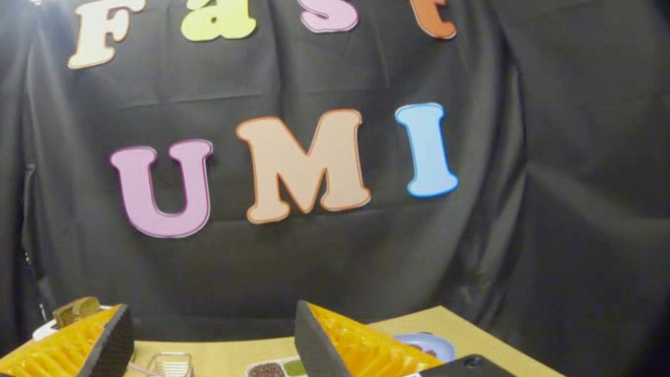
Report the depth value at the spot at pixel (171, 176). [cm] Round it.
78 cm
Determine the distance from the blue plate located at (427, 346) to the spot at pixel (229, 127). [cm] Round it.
78 cm
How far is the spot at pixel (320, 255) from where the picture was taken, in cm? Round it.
89 cm
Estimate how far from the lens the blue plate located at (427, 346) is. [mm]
650 mm
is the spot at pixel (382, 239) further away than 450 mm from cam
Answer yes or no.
yes
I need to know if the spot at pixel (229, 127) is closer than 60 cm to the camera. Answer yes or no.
no
